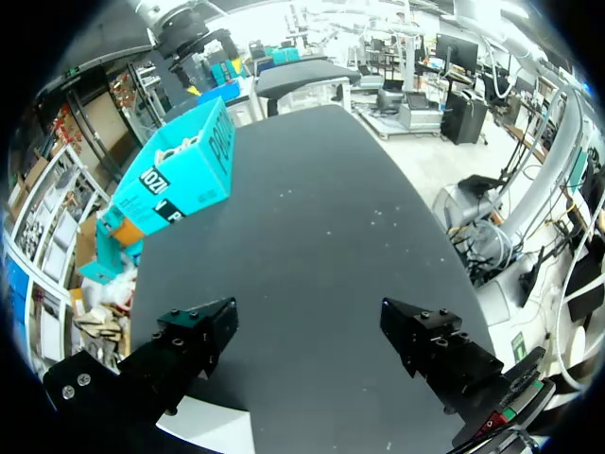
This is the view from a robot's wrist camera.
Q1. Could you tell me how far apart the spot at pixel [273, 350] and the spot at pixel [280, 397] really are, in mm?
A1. Roughly 73 millimetres.

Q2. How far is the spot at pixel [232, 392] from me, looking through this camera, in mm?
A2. Roughly 210 millimetres.

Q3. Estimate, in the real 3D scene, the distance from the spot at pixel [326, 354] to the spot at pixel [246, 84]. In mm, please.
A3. Roughly 1819 millimetres.

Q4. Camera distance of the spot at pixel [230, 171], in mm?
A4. Roughly 468 millimetres.

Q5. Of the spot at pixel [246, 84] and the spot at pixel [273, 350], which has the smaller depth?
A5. The spot at pixel [273, 350].

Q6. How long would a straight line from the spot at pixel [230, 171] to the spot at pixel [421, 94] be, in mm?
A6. Roughly 1982 millimetres.

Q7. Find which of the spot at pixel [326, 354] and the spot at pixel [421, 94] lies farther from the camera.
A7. The spot at pixel [421, 94].

